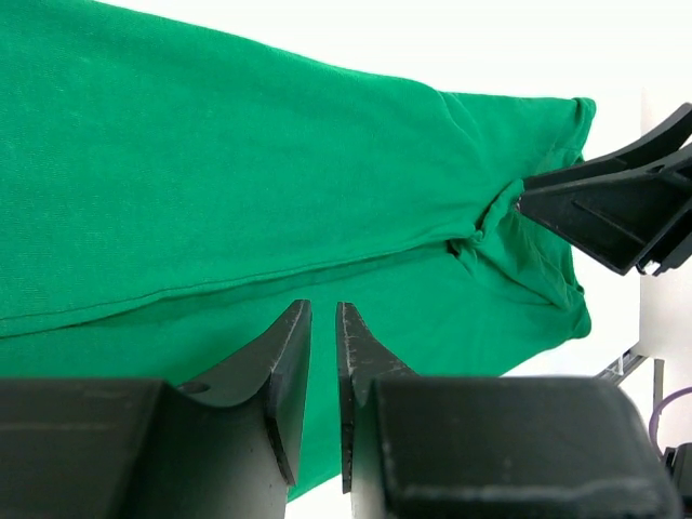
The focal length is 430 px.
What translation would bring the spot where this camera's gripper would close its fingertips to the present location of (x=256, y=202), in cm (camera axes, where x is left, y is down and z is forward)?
(3.0, -4.4, 3.7)

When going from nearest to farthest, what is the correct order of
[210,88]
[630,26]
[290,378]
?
[290,378] → [210,88] → [630,26]

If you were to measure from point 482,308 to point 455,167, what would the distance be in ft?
0.361

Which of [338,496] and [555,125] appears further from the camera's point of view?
[555,125]

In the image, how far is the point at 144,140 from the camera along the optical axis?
0.509ft

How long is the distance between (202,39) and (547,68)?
342 mm

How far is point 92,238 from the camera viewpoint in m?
0.145

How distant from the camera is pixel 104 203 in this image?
5.80 inches

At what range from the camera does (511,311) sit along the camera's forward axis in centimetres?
34.1

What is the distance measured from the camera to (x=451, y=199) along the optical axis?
27.5cm

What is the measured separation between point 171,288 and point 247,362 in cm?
8.6

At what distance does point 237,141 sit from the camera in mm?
179

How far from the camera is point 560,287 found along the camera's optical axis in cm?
36.2

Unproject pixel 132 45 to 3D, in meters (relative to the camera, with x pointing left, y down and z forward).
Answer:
(0.073, -0.077, 0.149)

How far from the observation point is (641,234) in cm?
26.8

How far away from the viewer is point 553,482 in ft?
0.095

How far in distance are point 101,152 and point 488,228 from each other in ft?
0.807

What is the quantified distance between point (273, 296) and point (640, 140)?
0.942ft

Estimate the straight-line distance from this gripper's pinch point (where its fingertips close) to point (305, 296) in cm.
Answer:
5.9

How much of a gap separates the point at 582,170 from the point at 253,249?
252 millimetres

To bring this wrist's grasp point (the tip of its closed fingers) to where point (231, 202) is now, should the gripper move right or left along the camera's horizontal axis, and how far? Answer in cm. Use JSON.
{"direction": "left", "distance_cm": 3.9}

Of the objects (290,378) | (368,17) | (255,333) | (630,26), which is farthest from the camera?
(630,26)

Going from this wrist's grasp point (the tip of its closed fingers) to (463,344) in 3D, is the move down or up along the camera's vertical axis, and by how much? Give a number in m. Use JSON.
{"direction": "down", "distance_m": 0.041}

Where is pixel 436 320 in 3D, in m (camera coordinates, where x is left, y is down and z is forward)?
(-0.065, 0.038, 0.282)

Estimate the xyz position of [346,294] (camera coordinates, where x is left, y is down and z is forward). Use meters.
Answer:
(-0.005, 0.016, 0.226)

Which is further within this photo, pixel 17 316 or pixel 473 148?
pixel 473 148

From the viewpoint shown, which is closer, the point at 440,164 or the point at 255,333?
the point at 255,333
